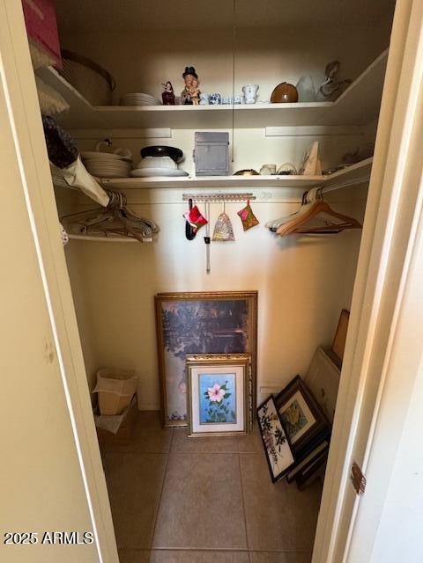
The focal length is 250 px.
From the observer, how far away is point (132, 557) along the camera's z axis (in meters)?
1.11

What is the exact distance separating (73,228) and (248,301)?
1.07 metres

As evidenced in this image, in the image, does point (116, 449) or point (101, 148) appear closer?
point (101, 148)

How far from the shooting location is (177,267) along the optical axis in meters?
1.58

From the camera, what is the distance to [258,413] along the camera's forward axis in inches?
69.3

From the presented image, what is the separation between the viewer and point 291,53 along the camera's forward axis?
1.27 metres

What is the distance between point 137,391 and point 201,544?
914mm

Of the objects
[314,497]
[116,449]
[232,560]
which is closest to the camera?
[232,560]

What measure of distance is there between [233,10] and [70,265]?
1479mm

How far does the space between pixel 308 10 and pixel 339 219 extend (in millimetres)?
959

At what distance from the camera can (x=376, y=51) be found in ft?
4.08

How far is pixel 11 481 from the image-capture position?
0.44 meters

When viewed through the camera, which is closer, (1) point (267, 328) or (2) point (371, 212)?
(2) point (371, 212)

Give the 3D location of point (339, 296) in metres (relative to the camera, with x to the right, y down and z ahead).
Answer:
(0.82, 0.10, 1.62)

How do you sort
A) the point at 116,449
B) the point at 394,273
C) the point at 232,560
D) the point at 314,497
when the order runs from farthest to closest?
1. the point at 116,449
2. the point at 314,497
3. the point at 232,560
4. the point at 394,273

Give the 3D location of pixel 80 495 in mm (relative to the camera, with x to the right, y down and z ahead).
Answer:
(-344, 564, 665)

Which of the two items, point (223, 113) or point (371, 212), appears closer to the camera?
point (371, 212)

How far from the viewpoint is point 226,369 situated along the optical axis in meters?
1.65

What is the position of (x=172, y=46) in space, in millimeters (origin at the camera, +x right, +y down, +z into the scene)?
(-197, -1185, 1271)

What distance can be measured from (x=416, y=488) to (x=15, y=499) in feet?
2.59

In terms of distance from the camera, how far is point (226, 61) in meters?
1.29

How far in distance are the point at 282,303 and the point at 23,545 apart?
1468 millimetres

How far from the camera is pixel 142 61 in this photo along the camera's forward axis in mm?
1287
